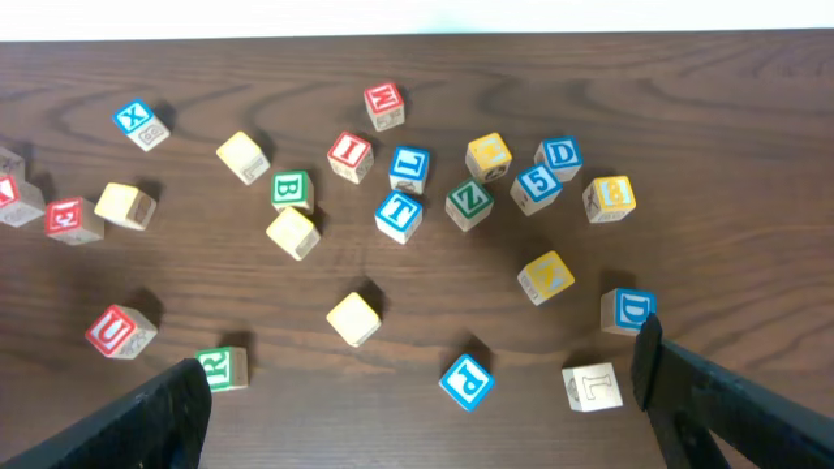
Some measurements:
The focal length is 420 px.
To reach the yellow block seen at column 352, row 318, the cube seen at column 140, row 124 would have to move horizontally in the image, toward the right.
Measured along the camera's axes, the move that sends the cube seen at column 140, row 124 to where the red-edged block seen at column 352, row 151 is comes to 7.9 inches to the right, 1.1 inches down and 0.6 inches back.
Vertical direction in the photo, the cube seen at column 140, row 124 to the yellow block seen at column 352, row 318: down.
